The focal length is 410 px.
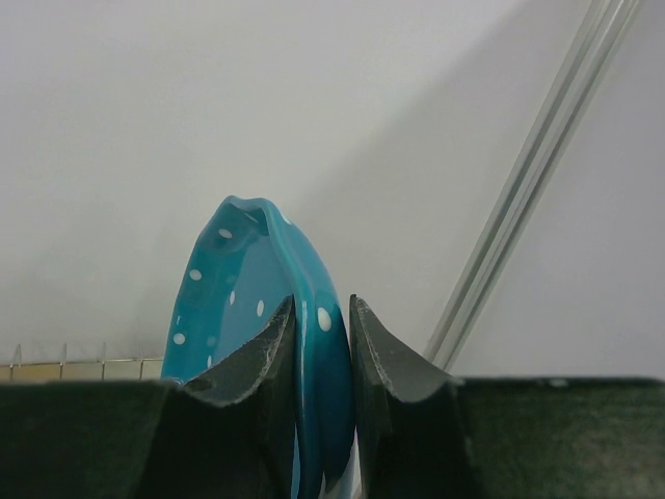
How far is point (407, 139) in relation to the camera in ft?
1.245

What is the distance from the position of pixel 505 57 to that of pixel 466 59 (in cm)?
4.5

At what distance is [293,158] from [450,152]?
164 mm

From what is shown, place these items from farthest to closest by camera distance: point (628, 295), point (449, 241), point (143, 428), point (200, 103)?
1. point (449, 241)
2. point (628, 295)
3. point (200, 103)
4. point (143, 428)

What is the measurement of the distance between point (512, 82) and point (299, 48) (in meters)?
0.221

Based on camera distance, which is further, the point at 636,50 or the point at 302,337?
the point at 636,50

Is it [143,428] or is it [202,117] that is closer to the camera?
[143,428]

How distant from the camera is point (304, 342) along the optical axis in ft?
0.385

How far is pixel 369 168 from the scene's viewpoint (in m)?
0.378

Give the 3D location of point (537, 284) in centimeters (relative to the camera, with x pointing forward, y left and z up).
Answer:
(44.0, -22.6, -3.7)

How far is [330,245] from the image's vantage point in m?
0.401

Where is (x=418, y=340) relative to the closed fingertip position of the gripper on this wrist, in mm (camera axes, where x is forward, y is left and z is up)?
(373, -115, -95)

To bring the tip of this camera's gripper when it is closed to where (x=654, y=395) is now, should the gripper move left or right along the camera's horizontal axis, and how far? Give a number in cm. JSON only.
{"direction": "right", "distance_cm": 2.9}

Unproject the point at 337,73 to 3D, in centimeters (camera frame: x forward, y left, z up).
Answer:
(32.5, -0.5, 14.2)

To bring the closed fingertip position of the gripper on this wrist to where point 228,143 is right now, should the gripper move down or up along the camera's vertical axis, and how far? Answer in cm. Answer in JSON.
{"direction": "up", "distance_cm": 10.4}

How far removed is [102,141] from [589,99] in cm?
44.9

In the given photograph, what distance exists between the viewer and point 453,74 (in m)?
0.366

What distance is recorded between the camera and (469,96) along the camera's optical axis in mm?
383

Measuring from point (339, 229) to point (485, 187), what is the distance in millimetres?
176

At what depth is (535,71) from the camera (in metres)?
0.398

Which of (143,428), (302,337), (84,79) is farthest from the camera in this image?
(84,79)

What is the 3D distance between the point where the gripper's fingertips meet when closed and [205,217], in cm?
21.8

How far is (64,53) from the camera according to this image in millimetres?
252

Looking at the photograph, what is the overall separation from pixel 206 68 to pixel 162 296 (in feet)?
0.629

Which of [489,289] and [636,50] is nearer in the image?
[636,50]

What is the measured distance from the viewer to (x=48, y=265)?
30.3 cm

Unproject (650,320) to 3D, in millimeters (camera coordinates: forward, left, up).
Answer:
(351, -280, -61)
